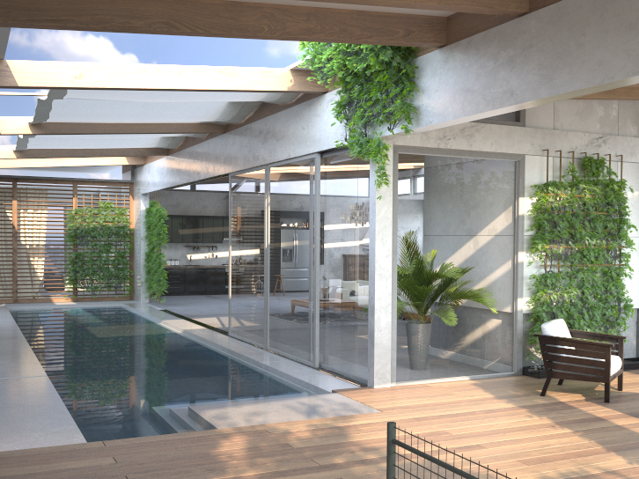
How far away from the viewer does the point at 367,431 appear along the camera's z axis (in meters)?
6.50

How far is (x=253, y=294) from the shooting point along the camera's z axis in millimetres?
12076

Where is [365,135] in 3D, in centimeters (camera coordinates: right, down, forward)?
(50, -112, 840)

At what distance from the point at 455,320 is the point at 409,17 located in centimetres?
355

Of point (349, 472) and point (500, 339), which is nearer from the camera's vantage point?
point (349, 472)

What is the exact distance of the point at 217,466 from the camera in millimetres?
5532

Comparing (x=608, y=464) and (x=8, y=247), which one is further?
(x=8, y=247)

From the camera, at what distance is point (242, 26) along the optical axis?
6.41 metres

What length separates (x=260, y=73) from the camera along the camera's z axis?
9.26m

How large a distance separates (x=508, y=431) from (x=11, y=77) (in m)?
5.99

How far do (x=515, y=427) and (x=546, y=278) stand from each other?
2974 mm

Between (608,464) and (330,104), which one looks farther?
(330,104)

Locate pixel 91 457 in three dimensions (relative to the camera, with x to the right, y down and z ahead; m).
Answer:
(-1.66, 1.60, 5.78)

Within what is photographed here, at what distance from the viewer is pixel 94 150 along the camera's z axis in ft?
54.8

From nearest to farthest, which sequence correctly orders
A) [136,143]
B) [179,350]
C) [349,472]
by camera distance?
[349,472] → [179,350] → [136,143]

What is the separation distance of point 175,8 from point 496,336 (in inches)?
208

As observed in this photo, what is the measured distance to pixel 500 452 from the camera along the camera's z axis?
5851 mm

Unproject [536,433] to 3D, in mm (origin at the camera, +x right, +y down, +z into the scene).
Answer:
(1818, 1627, 6415)

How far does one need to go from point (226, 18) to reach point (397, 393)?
4.14m

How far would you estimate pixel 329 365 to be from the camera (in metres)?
9.71

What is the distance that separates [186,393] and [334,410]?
205 centimetres

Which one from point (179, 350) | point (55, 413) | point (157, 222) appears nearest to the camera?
point (55, 413)

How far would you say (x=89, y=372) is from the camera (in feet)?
32.8
